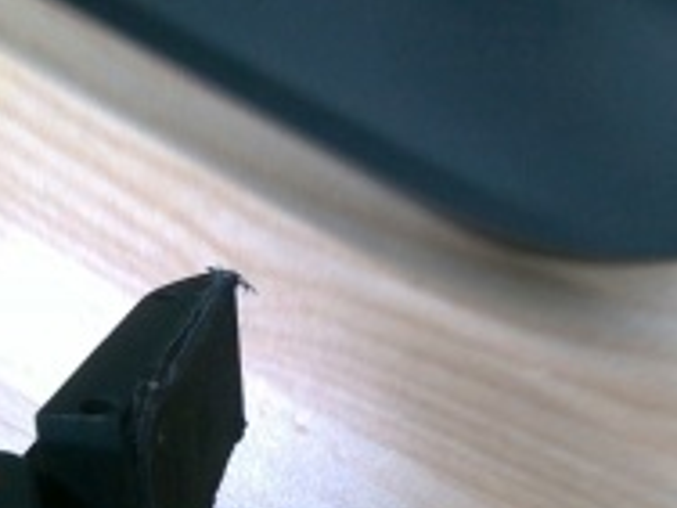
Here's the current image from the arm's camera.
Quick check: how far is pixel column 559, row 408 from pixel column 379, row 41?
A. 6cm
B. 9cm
B

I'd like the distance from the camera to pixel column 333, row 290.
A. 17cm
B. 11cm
A

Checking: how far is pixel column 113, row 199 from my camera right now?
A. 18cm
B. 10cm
A

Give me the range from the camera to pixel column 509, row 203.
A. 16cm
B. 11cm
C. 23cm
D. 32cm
A

